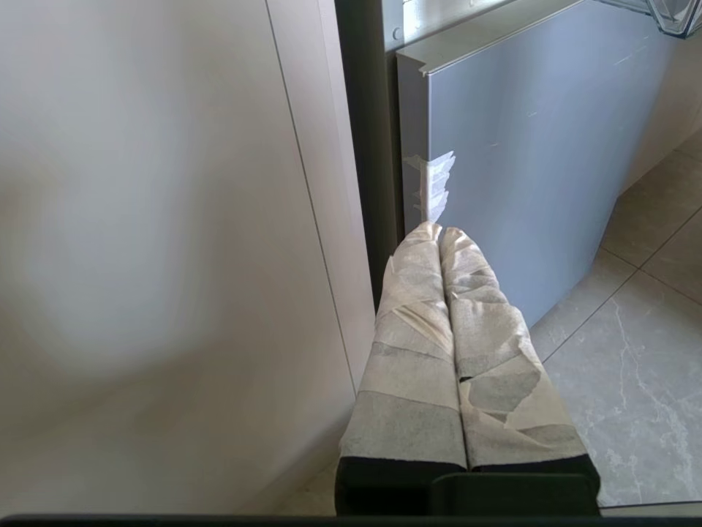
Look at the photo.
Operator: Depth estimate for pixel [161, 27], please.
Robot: 0.337 metres.
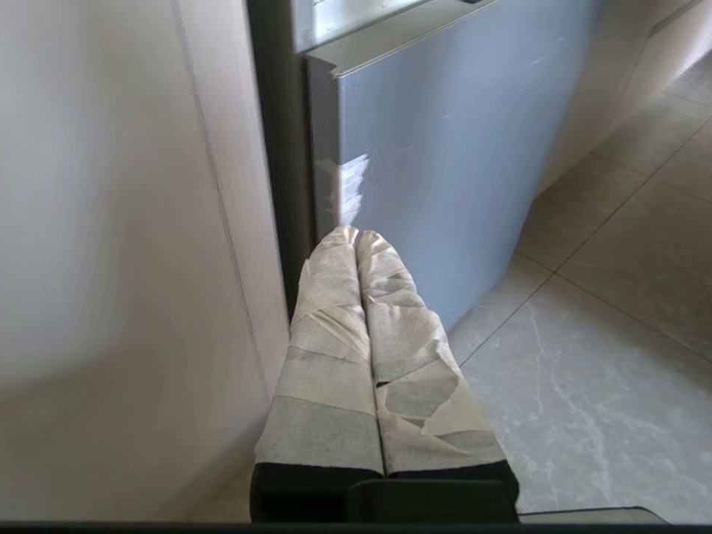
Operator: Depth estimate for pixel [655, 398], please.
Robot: 1.089 metres.
